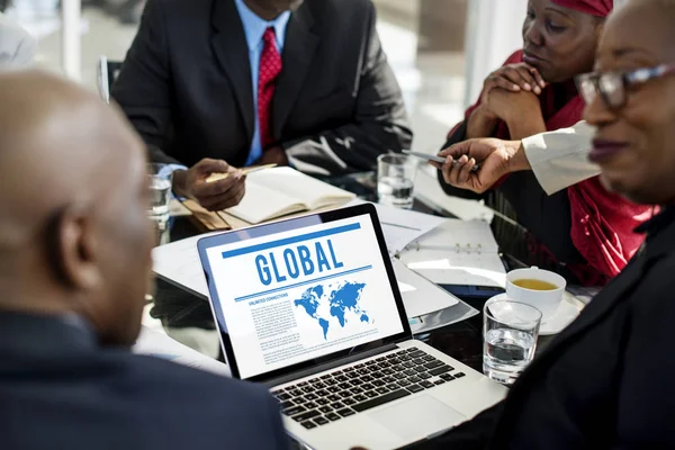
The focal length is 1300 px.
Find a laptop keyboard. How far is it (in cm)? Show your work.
Location: (362, 386)
Edge pixels: (281, 408), (450, 366)
Size in the image = sqrt((450 - 281)^2 + (408 - 366)^2) = 174 px
Actual size ≈ 23.4 cm
Depth = focal length * actual size / size in the image = 1300 * 23.4 / 174 = 174.8 cm
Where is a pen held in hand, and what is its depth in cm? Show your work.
Location: (437, 159)
Edge pixels: (403, 151), (479, 169)
Size in the image = sqrt((479 - 403)^2 + (169 - 151)^2) = 78 px
Actual size ≈ 13.5 cm
Depth = focal length * actual size / size in the image = 1300 * 13.5 / 78 = 225.0 cm
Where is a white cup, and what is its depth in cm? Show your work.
Location: (537, 296)
Edge pixels: (506, 277), (561, 300)
Size in the image = sqrt((561 - 506)^2 + (300 - 277)^2) = 60 px
Actual size ≈ 8.9 cm
Depth = focal length * actual size / size in the image = 1300 * 8.9 / 60 = 192.8 cm
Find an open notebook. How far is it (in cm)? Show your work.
Location: (285, 195)
Edge pixels: (226, 210), (353, 194)
Size in the image = sqrt((353 - 226)^2 + (210 - 194)^2) = 128 px
Actual size ≈ 22.7 cm
Depth = focal length * actual size / size in the image = 1300 * 22.7 / 128 = 230.5 cm
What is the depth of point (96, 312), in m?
1.328
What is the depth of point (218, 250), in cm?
177.9
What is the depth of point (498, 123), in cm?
242.4
